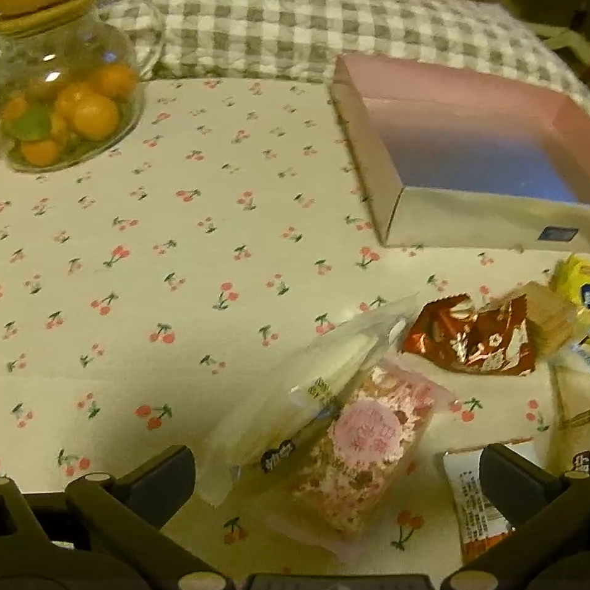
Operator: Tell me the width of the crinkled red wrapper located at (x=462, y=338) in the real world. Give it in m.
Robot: 0.037 m
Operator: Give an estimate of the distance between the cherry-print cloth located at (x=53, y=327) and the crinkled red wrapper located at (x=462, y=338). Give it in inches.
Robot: 8.6 in
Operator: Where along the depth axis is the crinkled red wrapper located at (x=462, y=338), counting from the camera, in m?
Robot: 0.216 m
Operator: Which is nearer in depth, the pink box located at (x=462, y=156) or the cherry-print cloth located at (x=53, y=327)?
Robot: the cherry-print cloth
